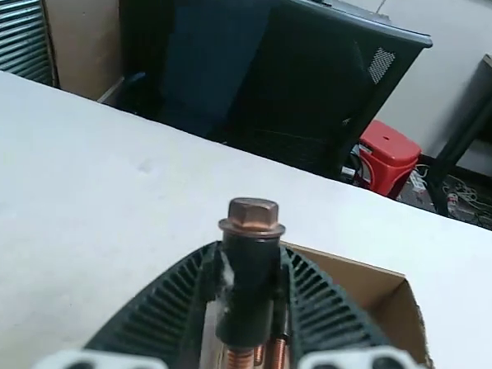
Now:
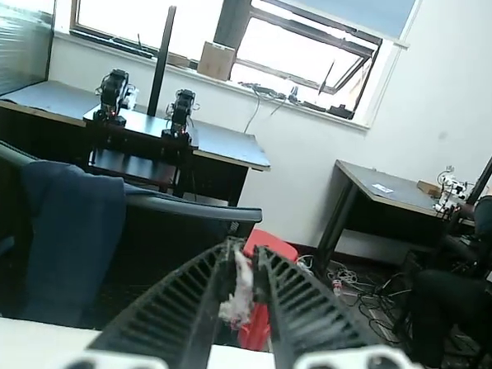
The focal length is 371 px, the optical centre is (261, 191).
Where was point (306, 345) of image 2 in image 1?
on the gripper
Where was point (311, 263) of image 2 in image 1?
[426, 173]
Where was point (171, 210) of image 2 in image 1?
[321, 16]
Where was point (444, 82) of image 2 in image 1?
out of view
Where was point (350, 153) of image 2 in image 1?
out of view
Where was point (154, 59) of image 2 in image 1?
out of view
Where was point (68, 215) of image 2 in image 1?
[208, 4]
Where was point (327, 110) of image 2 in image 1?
out of view
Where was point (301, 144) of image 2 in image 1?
[443, 30]
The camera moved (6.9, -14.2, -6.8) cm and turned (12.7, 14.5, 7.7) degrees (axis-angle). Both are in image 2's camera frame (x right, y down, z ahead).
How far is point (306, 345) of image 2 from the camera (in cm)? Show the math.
Same point in image 1: it moves with the camera, so can't triangulate
Depth ~ 8.5 cm
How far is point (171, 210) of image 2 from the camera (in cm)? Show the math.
Same point in image 1: (321, 16)
Lens distortion: small
With the camera's turn undone = (321, 16) rotated by (-12.7, -14.5, -7.7) degrees = (209, 109)
Disparity in y = 109 - 210 = -101 px
Pixels from centre = 109 - 191 = -82 px
Depth = (focal length * move down - pixels from centre * move ahead) / disparity = (371 * (-14.2) - (-82) * (-6.8)) / (-101) = (-5268.2 - 557.6) / (-101) = -5825.8 / (-101) = 57.7 cm
